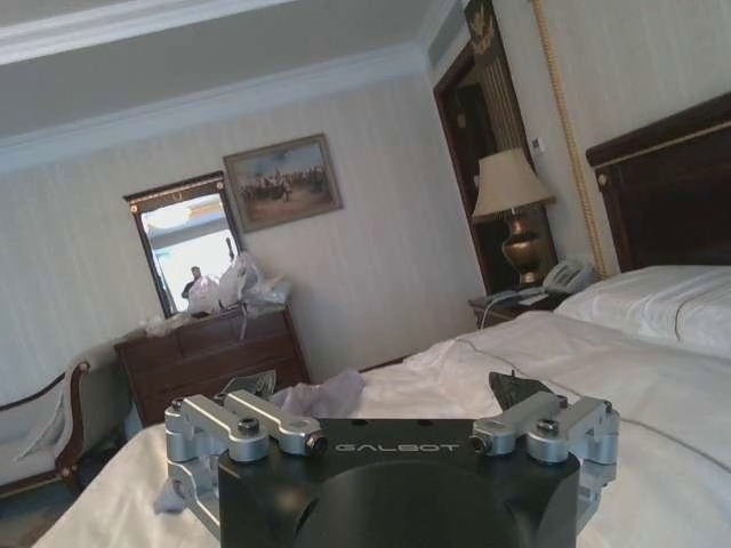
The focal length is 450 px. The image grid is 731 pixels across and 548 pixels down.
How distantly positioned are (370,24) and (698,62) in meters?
2.174

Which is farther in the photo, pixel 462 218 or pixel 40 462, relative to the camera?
pixel 462 218

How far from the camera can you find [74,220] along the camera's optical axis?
3.286 m

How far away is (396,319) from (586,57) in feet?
7.415

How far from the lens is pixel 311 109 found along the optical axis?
11.345 ft

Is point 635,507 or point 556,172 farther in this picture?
point 556,172

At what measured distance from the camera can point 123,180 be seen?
10.884 ft

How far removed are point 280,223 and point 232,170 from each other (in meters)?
0.535

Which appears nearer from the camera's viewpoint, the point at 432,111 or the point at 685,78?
the point at 685,78

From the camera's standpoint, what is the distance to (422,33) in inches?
130.64

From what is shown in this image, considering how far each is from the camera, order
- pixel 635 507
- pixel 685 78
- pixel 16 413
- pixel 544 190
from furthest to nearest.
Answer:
pixel 16 413
pixel 544 190
pixel 685 78
pixel 635 507

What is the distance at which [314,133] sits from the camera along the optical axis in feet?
11.380

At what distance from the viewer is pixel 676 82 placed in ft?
4.814

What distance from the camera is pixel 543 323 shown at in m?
1.454

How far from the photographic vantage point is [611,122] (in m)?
1.800

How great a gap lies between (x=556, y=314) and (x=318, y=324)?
2.239 metres

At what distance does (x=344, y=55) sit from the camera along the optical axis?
3.379 meters

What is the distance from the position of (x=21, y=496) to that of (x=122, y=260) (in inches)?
68.22

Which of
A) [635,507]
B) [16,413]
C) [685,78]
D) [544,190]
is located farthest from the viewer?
[16,413]

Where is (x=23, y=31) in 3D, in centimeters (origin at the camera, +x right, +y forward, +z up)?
(-173.0, 228.5, 127.2)

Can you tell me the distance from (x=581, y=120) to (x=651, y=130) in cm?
45.0

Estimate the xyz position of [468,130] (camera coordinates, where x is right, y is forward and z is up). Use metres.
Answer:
(0.850, 3.482, 1.152)

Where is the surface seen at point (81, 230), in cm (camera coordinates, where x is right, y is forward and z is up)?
(-206.3, 329.3, 35.8)
